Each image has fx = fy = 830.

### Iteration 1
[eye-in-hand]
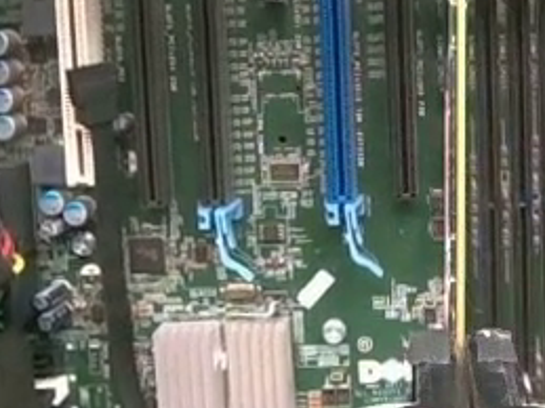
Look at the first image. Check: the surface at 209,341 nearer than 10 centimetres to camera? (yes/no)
No

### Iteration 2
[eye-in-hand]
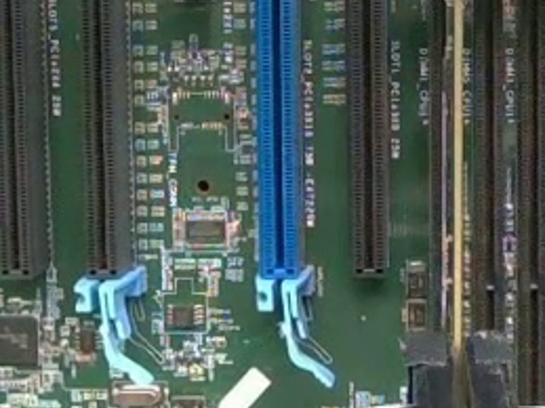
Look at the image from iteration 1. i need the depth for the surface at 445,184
27.2 centimetres
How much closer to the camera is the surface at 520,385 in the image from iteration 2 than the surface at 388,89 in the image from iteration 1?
6.8 centimetres

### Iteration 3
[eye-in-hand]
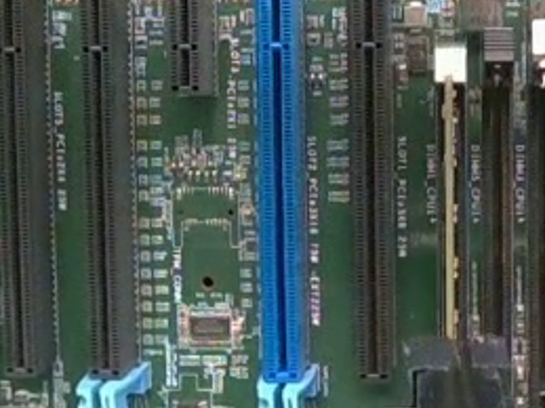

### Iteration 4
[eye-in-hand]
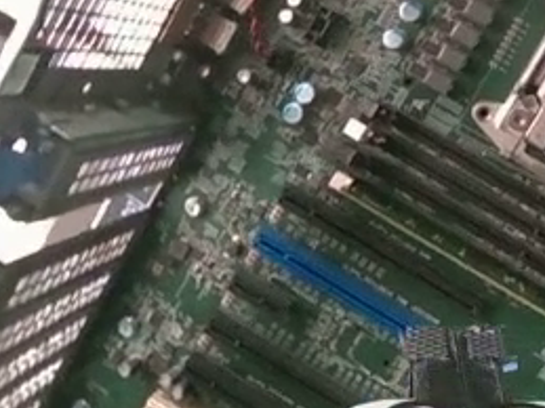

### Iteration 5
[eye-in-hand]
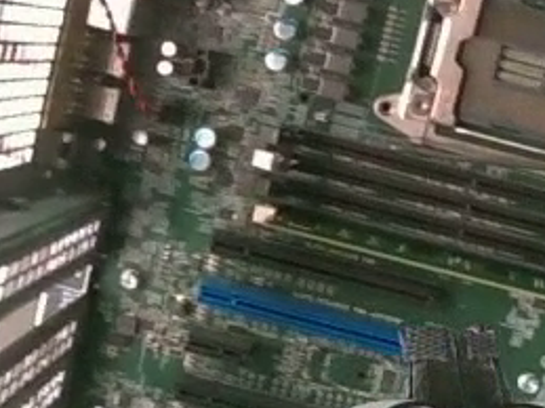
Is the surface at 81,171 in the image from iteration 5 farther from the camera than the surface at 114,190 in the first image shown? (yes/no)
Yes
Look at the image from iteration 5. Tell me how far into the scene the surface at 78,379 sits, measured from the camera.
36.7 centimetres
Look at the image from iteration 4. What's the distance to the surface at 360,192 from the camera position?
32.9 centimetres
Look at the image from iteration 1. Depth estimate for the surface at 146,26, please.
26.9 centimetres
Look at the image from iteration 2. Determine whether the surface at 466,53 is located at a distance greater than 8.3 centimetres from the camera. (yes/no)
Yes
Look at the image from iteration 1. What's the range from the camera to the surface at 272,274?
28.8 centimetres
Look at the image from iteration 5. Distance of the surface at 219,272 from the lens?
34.8 centimetres
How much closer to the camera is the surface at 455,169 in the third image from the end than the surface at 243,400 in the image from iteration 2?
3.1 centimetres
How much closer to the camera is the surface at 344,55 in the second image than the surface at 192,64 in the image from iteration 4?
14.1 centimetres
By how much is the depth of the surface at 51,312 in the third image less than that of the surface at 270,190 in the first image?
6.9 centimetres
